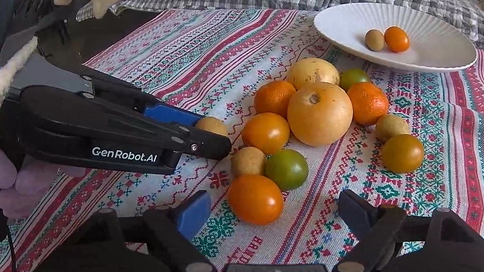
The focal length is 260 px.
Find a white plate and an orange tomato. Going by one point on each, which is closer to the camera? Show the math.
White plate: at (440, 48), depth ~ 26.9 cm
Orange tomato: at (254, 198), depth ~ 14.4 cm
Depths: 14.4 < 26.9
Closer to the camera: orange tomato
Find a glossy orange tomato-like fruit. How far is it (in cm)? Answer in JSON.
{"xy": [396, 37], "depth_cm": 27.7}
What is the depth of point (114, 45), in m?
0.44
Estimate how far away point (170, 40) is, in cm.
38.5
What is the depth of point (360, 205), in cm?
10.9
